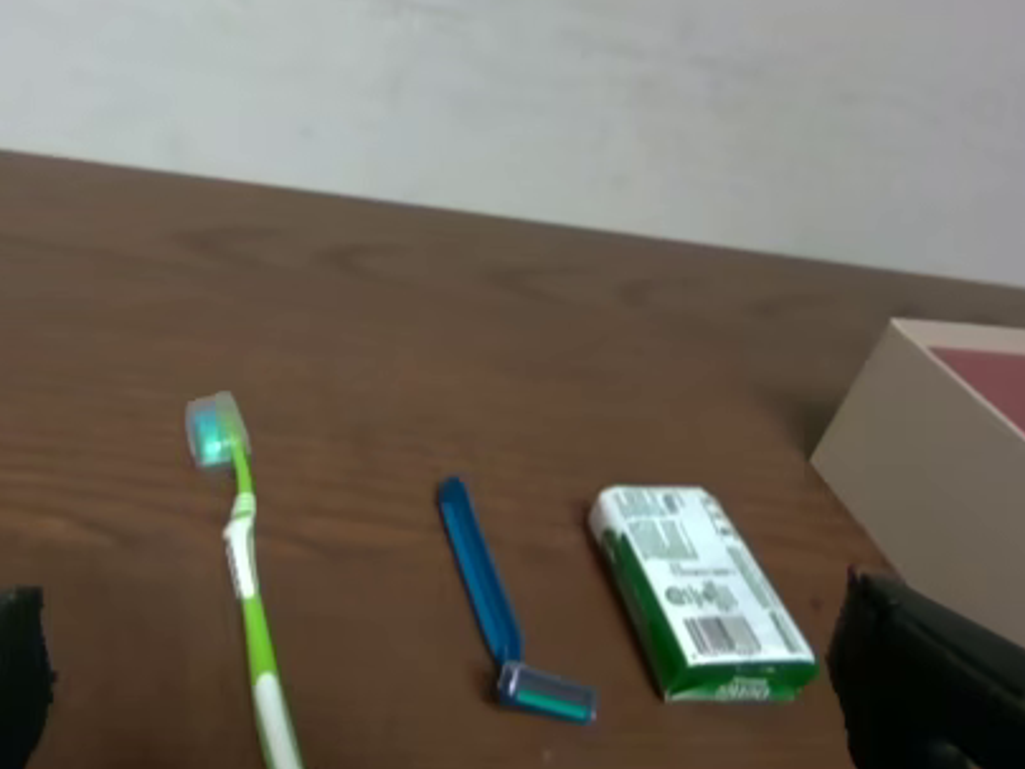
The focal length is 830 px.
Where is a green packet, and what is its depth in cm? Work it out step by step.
Pixel: (726, 648)
Opposite edges: (622, 488), (753, 699)
Size in the image = √((753 − 622)² + (699 − 488)²) = 248 px
Physical size ≈ 9.1 cm
Depth = focal length × physical size ÷ size in the image = 830 × 9.1 ÷ 248 = 30.5 cm
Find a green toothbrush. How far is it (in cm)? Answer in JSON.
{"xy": [219, 442], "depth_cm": 34.5}
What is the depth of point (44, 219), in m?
0.495
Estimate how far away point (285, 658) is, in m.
0.278
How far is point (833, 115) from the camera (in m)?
0.623
